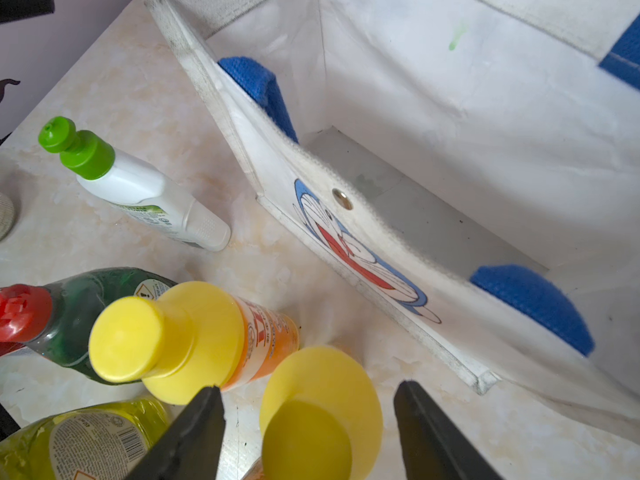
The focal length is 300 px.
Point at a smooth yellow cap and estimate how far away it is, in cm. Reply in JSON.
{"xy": [306, 451], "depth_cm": 8.8}
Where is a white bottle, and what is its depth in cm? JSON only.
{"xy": [115, 175], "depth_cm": 23.0}
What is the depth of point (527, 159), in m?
0.21
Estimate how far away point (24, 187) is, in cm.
45.1
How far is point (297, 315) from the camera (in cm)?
33.8
